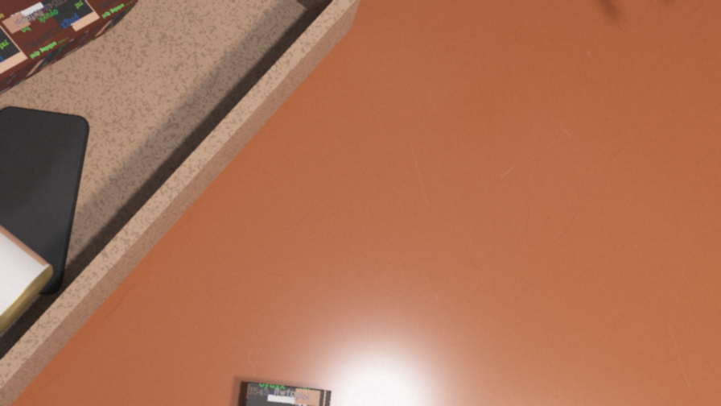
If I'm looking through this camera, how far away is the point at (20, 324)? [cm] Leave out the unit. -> 66.1
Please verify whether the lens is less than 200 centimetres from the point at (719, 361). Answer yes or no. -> yes
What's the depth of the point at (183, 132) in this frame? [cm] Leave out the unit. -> 71.9
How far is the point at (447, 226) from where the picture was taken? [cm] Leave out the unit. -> 74.3
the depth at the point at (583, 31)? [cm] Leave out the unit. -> 81.2
